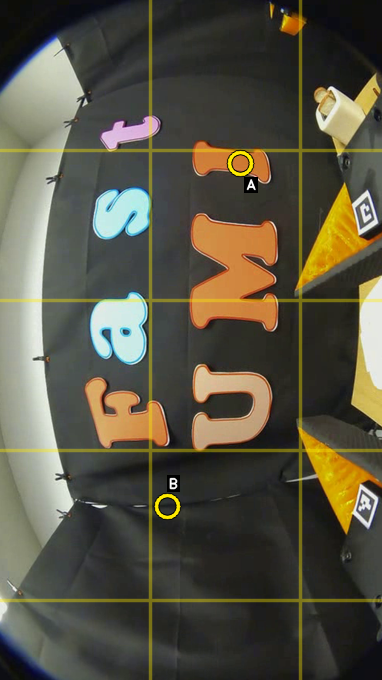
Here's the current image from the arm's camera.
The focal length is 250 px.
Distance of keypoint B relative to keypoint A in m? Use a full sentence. Measured in 3D, the distance from keypoint A to keypoint B is 1.300 m.
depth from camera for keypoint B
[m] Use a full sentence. The camera's distance to keypoint B comes out to 0.841 m.
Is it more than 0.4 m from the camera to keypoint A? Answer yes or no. yes
